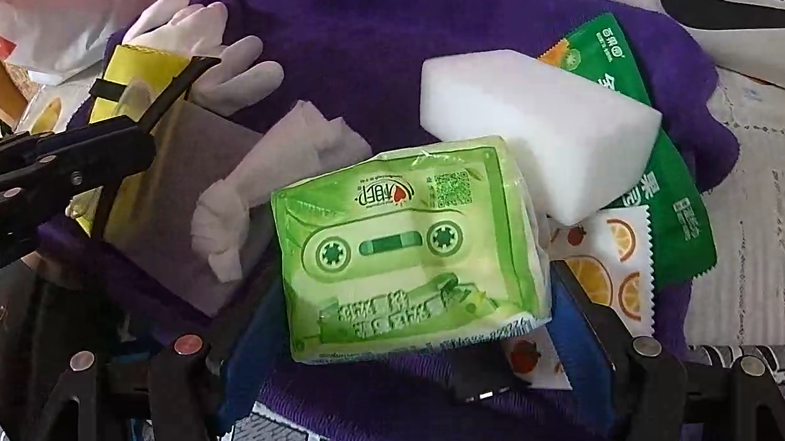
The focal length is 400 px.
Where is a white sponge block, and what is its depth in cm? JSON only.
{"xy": [540, 129], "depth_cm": 11.7}
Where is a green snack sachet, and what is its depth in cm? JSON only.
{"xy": [675, 187], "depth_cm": 11.6}
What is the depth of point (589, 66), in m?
0.156
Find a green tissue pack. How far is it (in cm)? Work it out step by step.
Position in the image: (410, 239)
Edge pixels: (282, 267), (536, 233)
Apparent size = √((536 - 282)² + (267 - 233)²) = 256 px
Physical size ≈ 7.1 cm
Depth = focal length × physical size / apparent size = 400 × 7.1 / 256 = 11.1 cm
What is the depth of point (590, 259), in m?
0.126
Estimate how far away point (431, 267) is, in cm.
9.9
